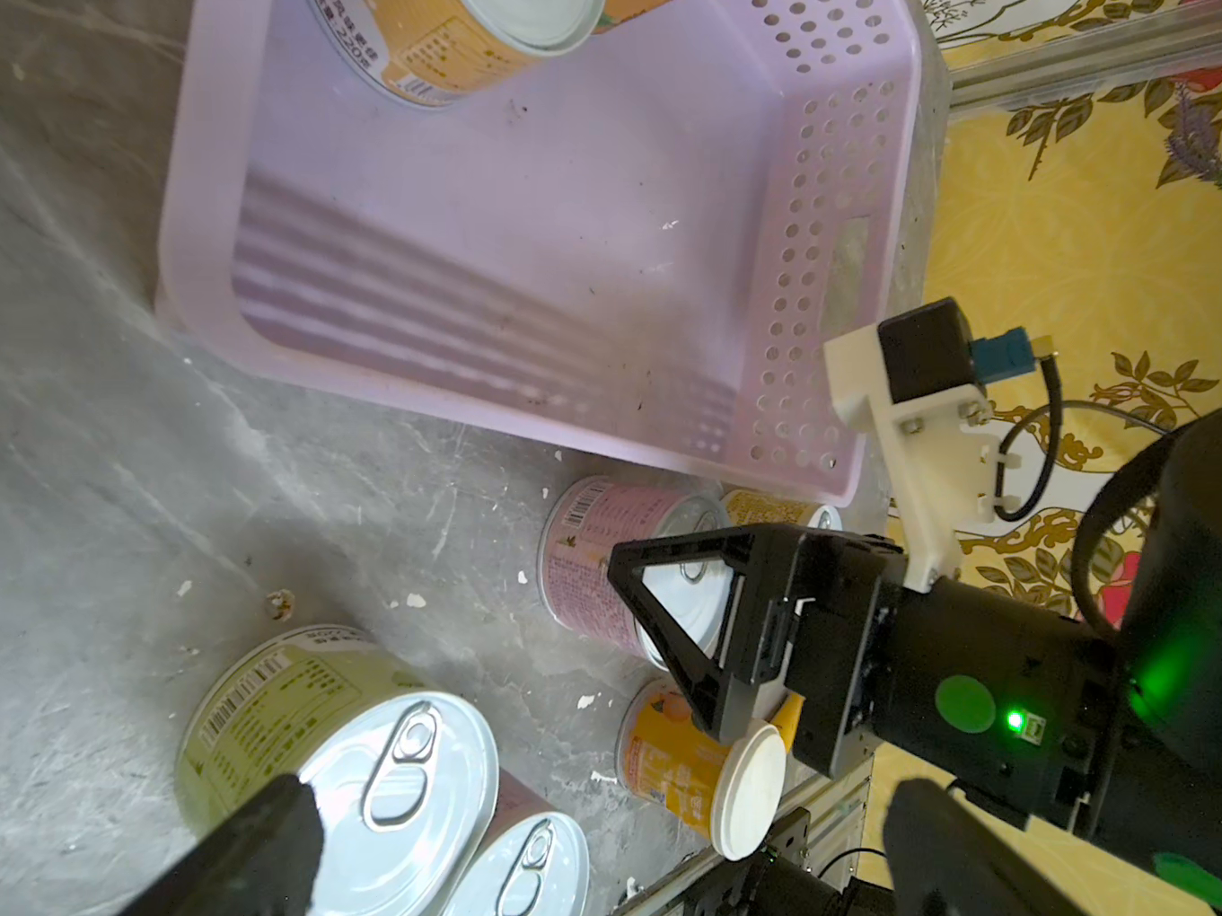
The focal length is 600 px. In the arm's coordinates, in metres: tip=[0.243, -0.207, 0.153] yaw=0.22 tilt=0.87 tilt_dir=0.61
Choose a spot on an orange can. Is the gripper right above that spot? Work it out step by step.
Orange can: at (717, 784)
Going straight down, the gripper lands at: (252, 583)
Offset right in the image: about 0.183 m
Offset up in the image: about -0.133 m
Image right, in the arm's axes = (cos(yaw), sin(yaw)) = (cos(0.22), sin(0.22)) = (0.976, 0.218)
Image up, in the arm's axes = (-sin(yaw), cos(yaw)) = (-0.218, 0.976)
Move = offset right * image right + offset up * image up = 0.183 * (0.976, 0.218) + (-0.133) * (-0.218, 0.976) = (0.208, -0.090) m
Target = tip + move = (0.243, -0.207) + (0.208, -0.090) = (0.451, -0.297) m
Distance to move = sqrt(0.208^2 + (-0.090)^2) = 0.227 m
Lined up (within 0.02 m)? 0.227 >= 0.02, so no
